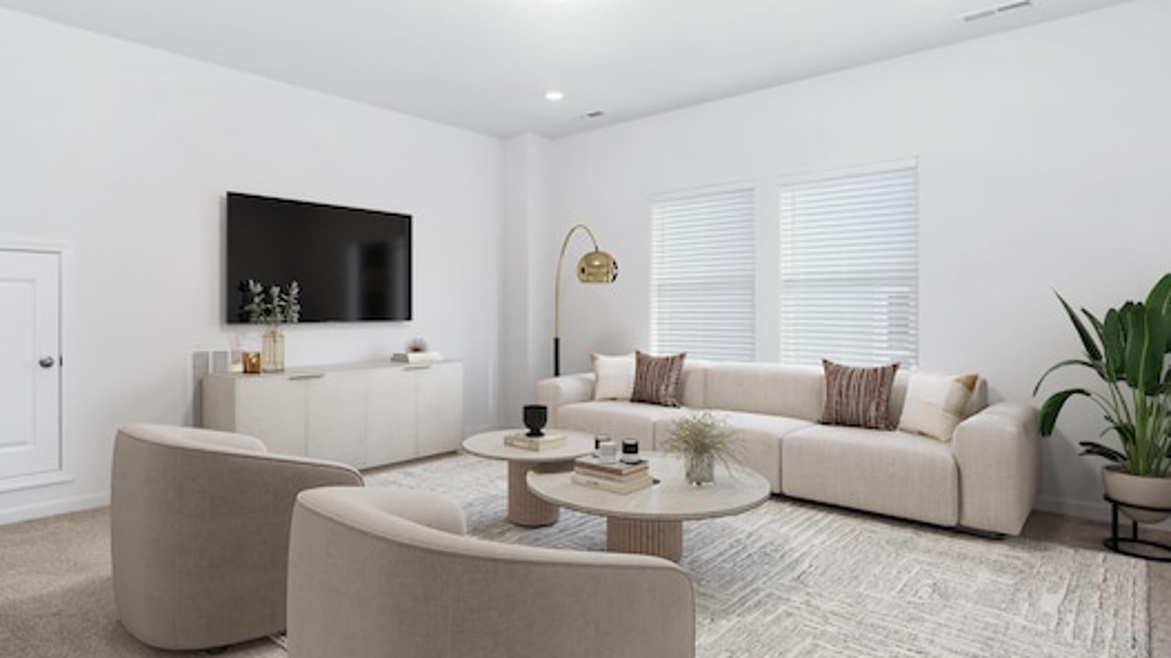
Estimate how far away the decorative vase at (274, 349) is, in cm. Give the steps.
Edge pixels: (273, 326), (273, 373)
Actual span ≈ 31.4 cm
Span in the image = 373 − 326 = 47 px
Focal length ≈ 690 px
Distance = focal length × actual span ÷ span in the image = 690 × 31.4 ÷ 47 = 461.0 cm
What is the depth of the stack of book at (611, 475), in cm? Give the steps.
Edge pixels: (571, 473), (652, 478)
Actual span ≈ 34.5 cm
Span in the image = √((652 − 571)² + (478 − 473)²) = 81 px
Distance = focal length × actual span ÷ span in the image = 690 × 34.5 ÷ 81 = 293.9 cm
